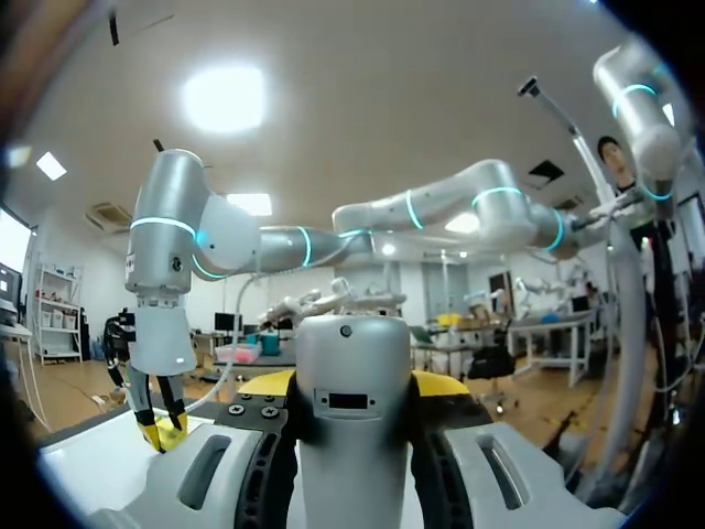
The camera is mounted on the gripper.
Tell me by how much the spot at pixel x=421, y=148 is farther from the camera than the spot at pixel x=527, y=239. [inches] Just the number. 67.2
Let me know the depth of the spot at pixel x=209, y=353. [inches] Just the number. 135.0
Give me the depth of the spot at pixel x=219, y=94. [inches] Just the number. 44.3
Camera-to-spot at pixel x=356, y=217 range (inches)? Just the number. 23.9
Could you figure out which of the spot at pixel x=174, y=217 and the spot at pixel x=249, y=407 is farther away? spot at pixel x=174, y=217
